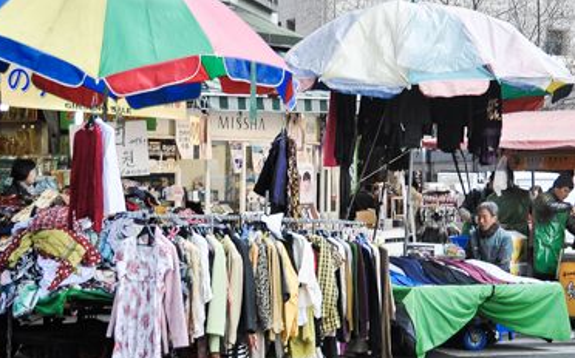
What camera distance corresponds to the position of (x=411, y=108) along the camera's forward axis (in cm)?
1432

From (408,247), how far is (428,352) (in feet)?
4.74

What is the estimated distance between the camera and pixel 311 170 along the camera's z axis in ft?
72.5

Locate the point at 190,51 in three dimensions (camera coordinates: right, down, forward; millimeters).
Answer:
(-838, -1108, 10323)

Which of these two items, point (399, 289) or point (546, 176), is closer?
point (399, 289)

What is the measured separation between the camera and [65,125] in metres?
17.5

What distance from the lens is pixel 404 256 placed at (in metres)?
12.9

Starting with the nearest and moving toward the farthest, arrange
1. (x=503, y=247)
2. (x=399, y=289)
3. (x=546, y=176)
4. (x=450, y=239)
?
(x=399, y=289) → (x=503, y=247) → (x=450, y=239) → (x=546, y=176)

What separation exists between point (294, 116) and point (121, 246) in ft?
35.3

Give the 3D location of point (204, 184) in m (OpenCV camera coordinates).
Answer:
(-1.42, 0.09, 20.51)

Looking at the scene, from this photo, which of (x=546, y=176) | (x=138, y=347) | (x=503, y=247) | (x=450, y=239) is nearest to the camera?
(x=138, y=347)

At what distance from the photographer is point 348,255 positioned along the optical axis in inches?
430

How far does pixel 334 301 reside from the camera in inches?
420

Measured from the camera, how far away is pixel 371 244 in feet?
37.0

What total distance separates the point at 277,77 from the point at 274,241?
1825 millimetres

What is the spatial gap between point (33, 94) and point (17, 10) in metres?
4.92

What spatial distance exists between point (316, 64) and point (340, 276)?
3280mm

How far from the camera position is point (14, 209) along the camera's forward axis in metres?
11.4

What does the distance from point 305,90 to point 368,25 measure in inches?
41.3

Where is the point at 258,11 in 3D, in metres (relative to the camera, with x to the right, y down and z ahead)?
(-0.58, -3.42, 24.16)

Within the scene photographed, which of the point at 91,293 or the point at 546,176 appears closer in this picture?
the point at 91,293

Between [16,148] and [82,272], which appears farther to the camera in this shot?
[16,148]

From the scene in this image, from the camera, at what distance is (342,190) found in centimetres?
1916
